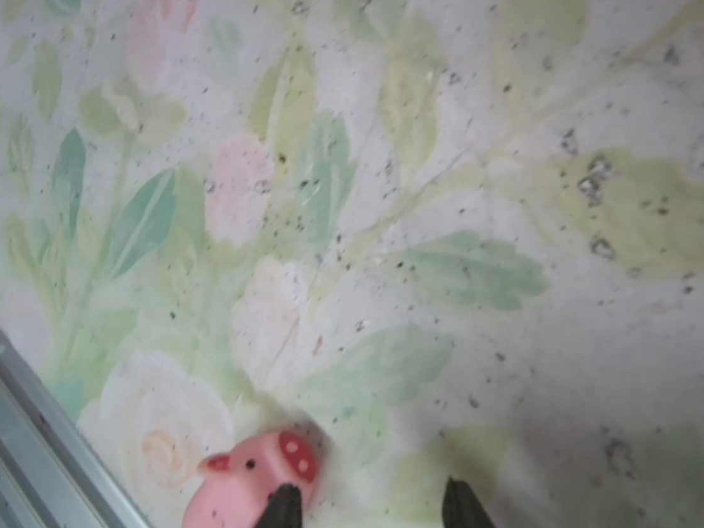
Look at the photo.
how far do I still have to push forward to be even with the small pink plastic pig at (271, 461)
3.1 cm
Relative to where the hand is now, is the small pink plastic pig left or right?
left
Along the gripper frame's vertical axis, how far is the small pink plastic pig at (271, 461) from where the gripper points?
2.2 cm down
